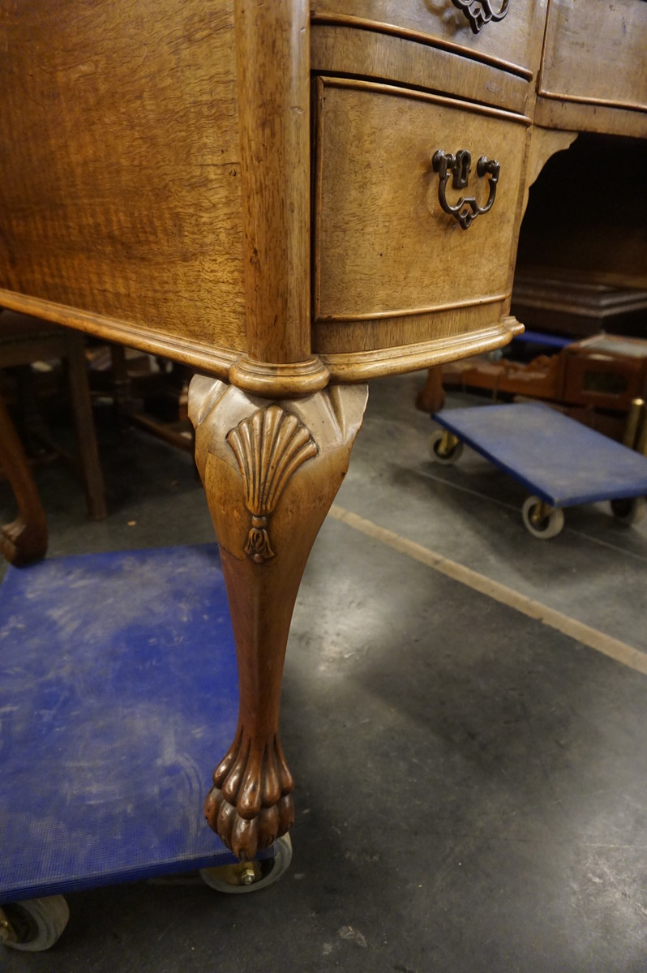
To fit around the ball and claw foot at (x=251, y=796), the fingers should spread 7 centimetres.
The cabriole leg at (x=263, y=567) is at a depth of 57 centimetres.
Physically, out of the carved shell motif on knee and the cabriole leg at (x=263, y=567), the larger is the cabriole leg.
Measured in 3D, the distance from the cabriole leg at (x=263, y=567) to the wooden drawer at (x=405, y=217) is 26 centimetres.
The estimated depth of the wooden drawer at (x=405, y=217) from the camera is 56 centimetres.
